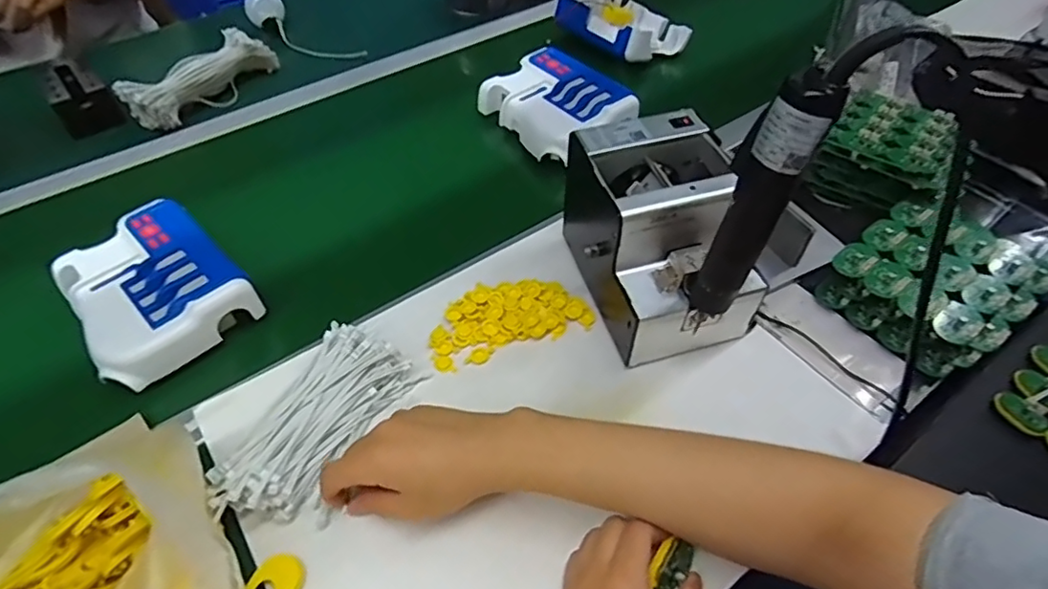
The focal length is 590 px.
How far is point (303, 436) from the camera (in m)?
0.476
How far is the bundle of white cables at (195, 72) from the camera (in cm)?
85.1
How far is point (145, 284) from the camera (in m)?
0.550
